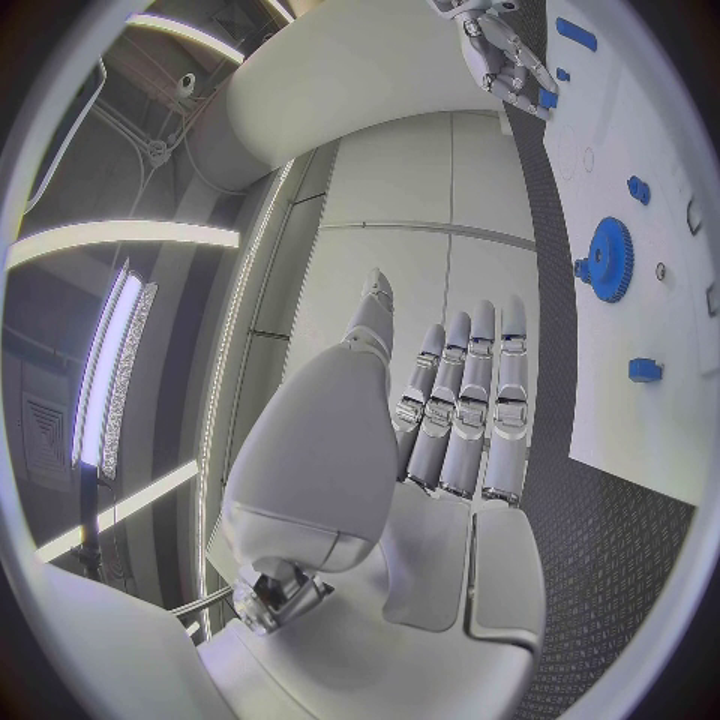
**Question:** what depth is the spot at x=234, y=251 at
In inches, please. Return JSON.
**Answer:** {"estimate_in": 57.3}

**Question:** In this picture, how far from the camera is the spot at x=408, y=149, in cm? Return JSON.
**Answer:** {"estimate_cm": 104.9}

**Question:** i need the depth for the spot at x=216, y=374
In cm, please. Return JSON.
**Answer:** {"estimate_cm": 143.3}

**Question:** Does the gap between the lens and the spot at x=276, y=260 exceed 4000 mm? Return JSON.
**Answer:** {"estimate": false}

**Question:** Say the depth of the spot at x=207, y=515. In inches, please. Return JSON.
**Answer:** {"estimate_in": 55.8}

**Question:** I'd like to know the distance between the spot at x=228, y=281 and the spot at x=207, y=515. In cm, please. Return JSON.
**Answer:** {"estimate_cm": 176.7}

